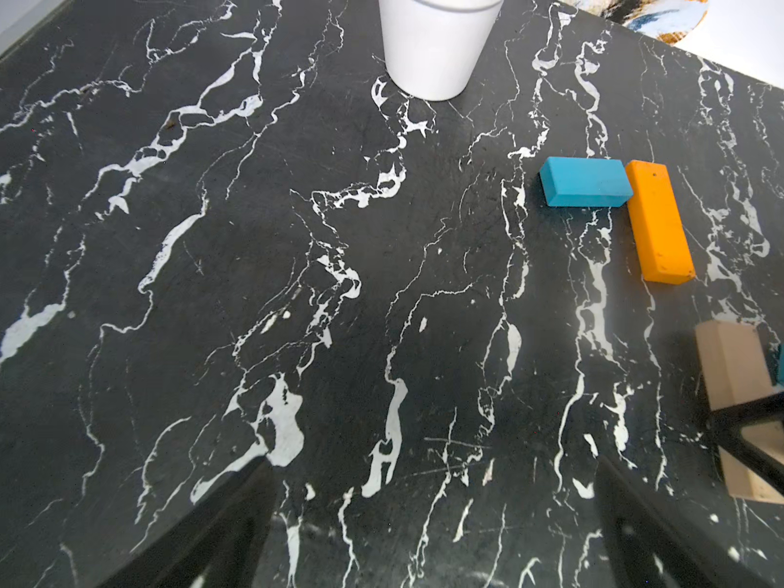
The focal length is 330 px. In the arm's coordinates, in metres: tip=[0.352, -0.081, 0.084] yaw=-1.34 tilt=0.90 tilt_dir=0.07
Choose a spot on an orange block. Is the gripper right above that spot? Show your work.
Orange block: at (666, 260)
Going straight down, the gripper lands at: (405, 458)
Offset right in the picture ≈ 0.166 m
Offset up in the picture ≈ 0.110 m
Picture right, in the arm's axes = (cos(yaw), sin(yaw)) = (cos(-1.34), sin(-1.34)) = (0.229, -0.973)
Picture up, in the arm's axes = (-sin(yaw), cos(yaw)) = (0.973, 0.229)
Move = offset right × picture right + offset up × picture up = 0.166 × (0.229, -0.973) + 0.110 × (0.973, 0.229) = (0.145, -0.136) m
New position = tip + move = (0.352, -0.081) + (0.145, -0.136) = (0.497, -0.217) m
Length of the move = √(0.145² + (-0.136)²) = 0.199 m
Lined up (within 0.02 m)? 0.199 ≥ 0.02, so no
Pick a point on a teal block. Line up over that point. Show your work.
Teal block: at (584, 182)
Going straight down, the gripper lands at: (405, 458)
Offset right in the picture ≈ 0.116 m
Offset up in the picture ≈ 0.162 m
Picture right, in the arm's axes = (cos(yaw), sin(yaw)) = (cos(-1.34), sin(-1.34)) = (0.229, -0.973)
Picture up, in the arm's axes = (-sin(yaw), cos(yaw)) = (0.973, 0.229)
Move = offset right × picture right + offset up × picture up = 0.116 × (0.229, -0.973) + 0.162 × (0.973, 0.229) = (0.184, -0.076) m
New position = tip + move = (0.352, -0.081) + (0.184, -0.076) = (0.536, -0.157) m
Length of the move = √(0.184² + (-0.076)²) = 0.199 m
Lined up before the move (within 0.02 m)? 0.199 ≥ 0.02, so no
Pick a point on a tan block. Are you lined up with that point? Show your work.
Tan block: at (737, 380)
Going straight down, the gripper lands at: (405, 458)
Offset right in the picture ≈ 0.180 m
Offset up in the picture ≈ 0.036 m
Picture right, in the arm's axes = (cos(yaw), sin(yaw)) = (cos(-1.34), sin(-1.34)) = (0.229, -0.973)
Picture up, in the arm's axes = (-sin(yaw), cos(yaw)) = (0.973, 0.229)
Move = offset right × picture right + offset up × picture up = 0.180 × (0.229, -0.973) + 0.036 × (0.973, 0.229) = (0.076, -0.167) m
New position = tip + move = (0.352, -0.081) + (0.076, -0.167) = (0.428, -0.248) m
Length of the move = √(0.076² + (-0.167)²) = 0.183 m
Lined up (within 0.02 m)? 0.183 ≥ 0.02, so no
